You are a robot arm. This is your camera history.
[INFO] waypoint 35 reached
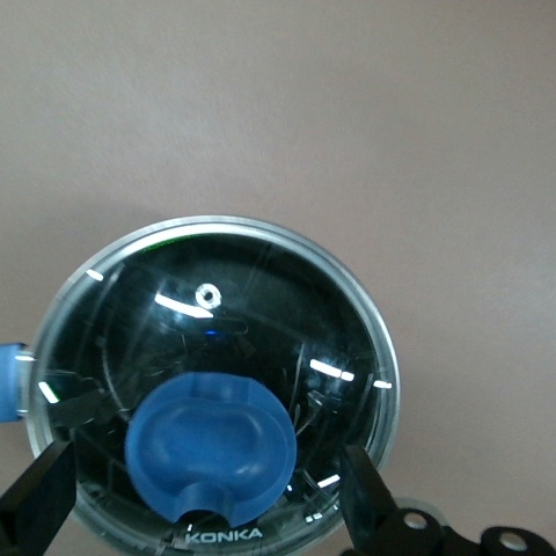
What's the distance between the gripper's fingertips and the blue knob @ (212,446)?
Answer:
roughly 0.3 centimeters
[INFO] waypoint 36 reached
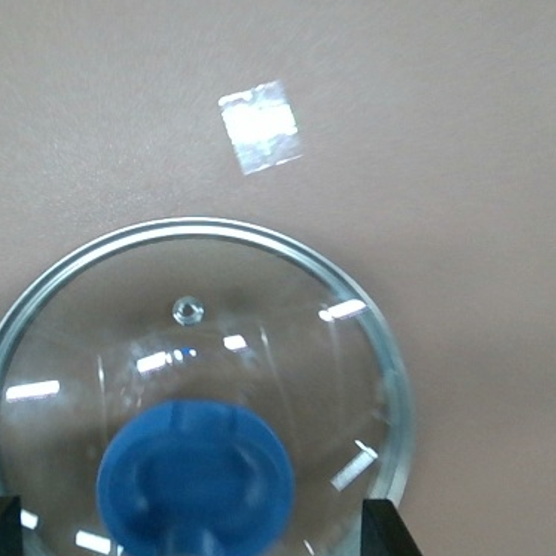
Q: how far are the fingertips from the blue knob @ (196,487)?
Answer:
About 2.5 centimeters straight-line.
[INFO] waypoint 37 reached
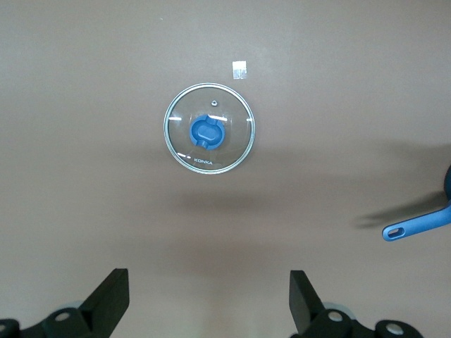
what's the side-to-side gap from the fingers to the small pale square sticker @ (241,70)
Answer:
3.4 centimeters right.
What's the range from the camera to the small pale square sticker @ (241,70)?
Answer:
48.7 centimeters.
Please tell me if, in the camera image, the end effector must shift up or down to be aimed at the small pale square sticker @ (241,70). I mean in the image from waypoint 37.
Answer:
Up.
